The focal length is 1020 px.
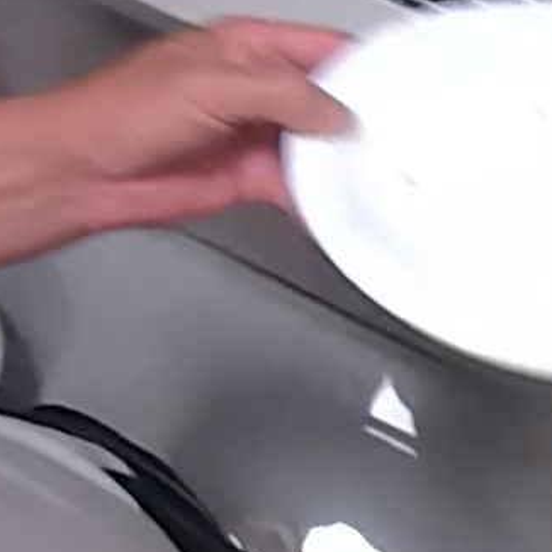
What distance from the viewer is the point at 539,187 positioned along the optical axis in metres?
0.445

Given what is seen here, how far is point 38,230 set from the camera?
466mm

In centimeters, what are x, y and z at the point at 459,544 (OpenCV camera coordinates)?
(28.4, 41.6, 157.2)

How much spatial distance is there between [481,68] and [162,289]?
1103 mm

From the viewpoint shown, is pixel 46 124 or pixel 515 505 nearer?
pixel 46 124

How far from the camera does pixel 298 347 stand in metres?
1.521

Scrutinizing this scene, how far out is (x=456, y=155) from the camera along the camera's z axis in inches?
17.80

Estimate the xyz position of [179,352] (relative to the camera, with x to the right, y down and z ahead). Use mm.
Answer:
(-139, 110, 1512)

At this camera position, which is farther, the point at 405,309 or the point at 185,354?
the point at 185,354

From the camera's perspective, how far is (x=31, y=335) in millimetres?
1506

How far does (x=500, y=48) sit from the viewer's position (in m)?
0.461

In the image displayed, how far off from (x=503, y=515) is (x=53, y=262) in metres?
0.764

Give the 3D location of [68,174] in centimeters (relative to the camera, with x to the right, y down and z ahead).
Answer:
(-8.8, -4.4, 45.0)

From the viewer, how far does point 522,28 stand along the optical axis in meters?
0.462

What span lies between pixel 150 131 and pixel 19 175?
0.061 meters

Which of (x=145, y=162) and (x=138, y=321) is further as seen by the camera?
(x=138, y=321)

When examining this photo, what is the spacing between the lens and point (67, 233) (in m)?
0.470

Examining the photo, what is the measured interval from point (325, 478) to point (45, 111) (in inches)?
46.15

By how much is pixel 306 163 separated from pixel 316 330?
1.086m

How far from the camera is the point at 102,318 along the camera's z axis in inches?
59.55

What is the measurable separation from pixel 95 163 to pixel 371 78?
0.128 meters
